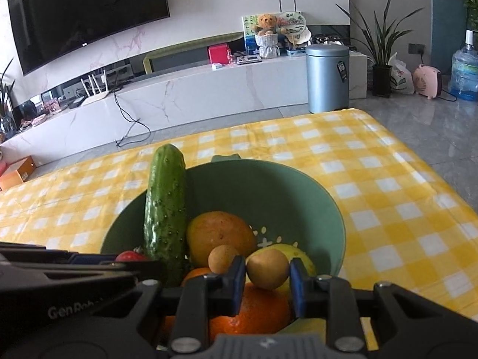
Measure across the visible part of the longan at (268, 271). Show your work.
True size: about 2.2 cm
Edges: (263, 248), (273, 289)
Size in pixels = sqrt((273 - 263)^2 + (289 - 248)^2) = 42 px
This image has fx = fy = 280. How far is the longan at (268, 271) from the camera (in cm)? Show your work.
Depth = focal length * true size / size in pixels = 280 * 2.2 / 42 = 14.7 cm
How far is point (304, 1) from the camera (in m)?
1.503
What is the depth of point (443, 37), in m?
1.698
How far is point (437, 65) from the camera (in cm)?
186.1
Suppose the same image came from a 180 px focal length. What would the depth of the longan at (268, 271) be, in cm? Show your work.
Depth = focal length * true size / size in pixels = 180 * 2.2 / 42 = 9.4 cm
